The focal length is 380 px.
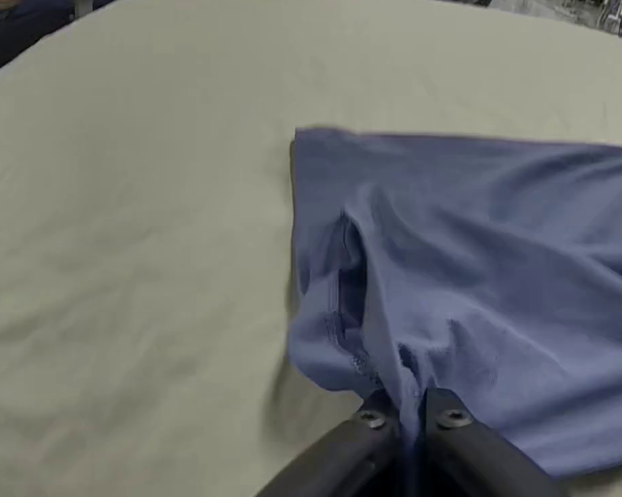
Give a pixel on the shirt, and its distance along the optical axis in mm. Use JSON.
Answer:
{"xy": [571, 289], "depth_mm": 151}

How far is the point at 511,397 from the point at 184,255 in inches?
7.79

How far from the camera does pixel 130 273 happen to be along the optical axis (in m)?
0.23

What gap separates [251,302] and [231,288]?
1.5cm

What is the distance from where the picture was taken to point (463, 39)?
559 mm

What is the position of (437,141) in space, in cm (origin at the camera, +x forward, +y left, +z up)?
(26.8, -9.3, 8.1)

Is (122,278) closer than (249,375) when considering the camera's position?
No

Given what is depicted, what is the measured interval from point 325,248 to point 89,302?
5.89 inches

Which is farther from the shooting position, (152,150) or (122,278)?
(152,150)

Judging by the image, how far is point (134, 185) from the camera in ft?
0.94

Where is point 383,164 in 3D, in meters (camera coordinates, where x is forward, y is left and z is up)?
(0.274, -0.052, 0.062)

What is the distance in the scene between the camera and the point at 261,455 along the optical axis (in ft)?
0.52

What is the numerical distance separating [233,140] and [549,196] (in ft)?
0.84

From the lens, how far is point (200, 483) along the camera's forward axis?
0.493 feet

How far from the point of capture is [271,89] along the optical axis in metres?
0.40

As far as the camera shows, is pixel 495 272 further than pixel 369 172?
No

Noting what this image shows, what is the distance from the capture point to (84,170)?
12.02 inches

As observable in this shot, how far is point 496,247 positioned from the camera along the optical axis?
0.17 meters
